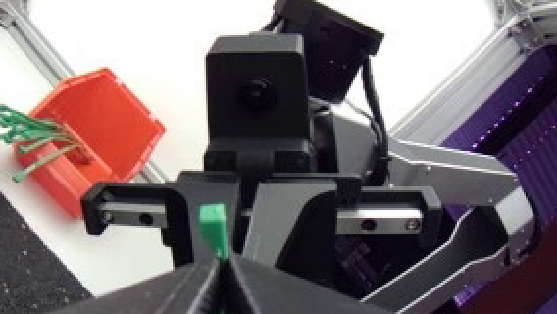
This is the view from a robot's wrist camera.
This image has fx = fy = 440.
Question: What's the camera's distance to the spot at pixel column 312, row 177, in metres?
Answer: 0.191 metres

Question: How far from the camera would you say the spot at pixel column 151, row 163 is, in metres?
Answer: 0.808 metres

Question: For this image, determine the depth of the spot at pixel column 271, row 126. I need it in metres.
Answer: 0.201 metres

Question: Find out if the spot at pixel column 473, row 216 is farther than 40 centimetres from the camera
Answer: Yes

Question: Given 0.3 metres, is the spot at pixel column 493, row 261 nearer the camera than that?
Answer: No

